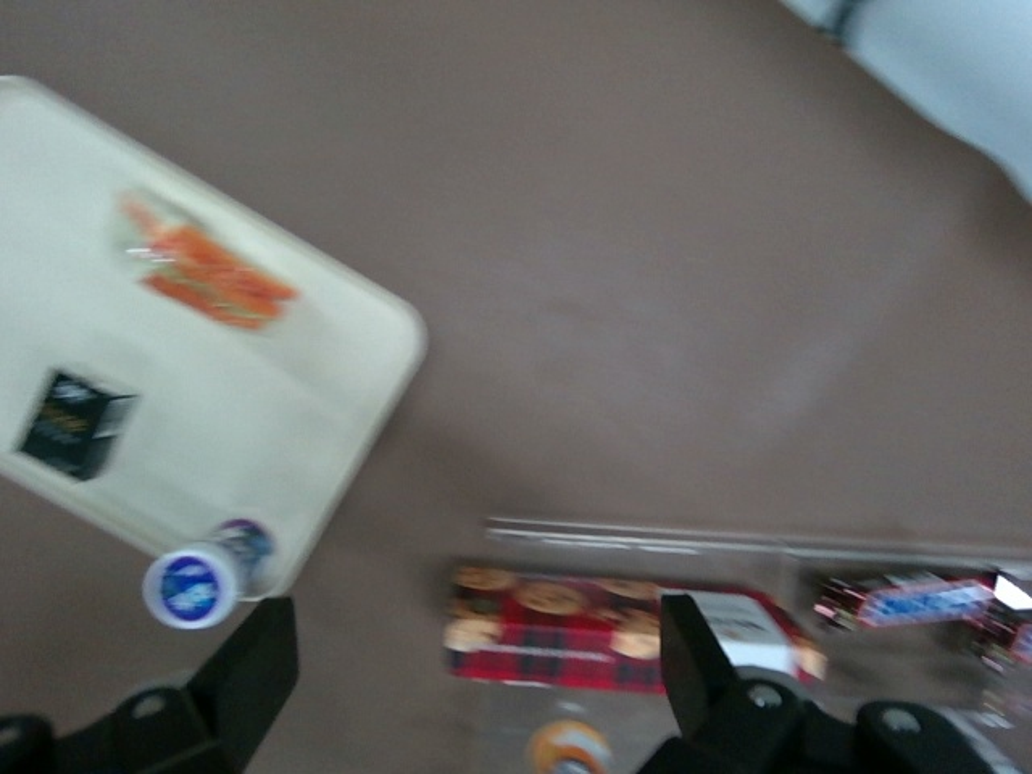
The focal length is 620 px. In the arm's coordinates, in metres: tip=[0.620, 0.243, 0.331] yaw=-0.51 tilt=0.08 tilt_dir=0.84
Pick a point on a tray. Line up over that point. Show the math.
Tray: at (252, 423)
Where the gripper would land: (506, 432)
Offset right in the picture ≈ -0.197 m
Offset up in the picture ≈ 0.011 m
Picture right, in the arm's axes = (cos(yaw), sin(yaw)) = (cos(-0.51), sin(-0.51)) = (0.873, -0.488)
Picture up, in the arm's axes = (-sin(yaw), cos(yaw)) = (0.488, 0.873)
Move = offset right × picture right + offset up × picture up = -0.197 × (0.873, -0.488) + 0.011 × (0.488, 0.873) = (-0.167, 0.106) m
Goal = tip + move = (0.620, 0.243) + (-0.167, 0.106) = (0.453, 0.349) m
Length of the move = √((-0.167)² + 0.106²) = 0.198 m
Lined up already (within 0.02 m)? 0.198 ≥ 0.02, so no
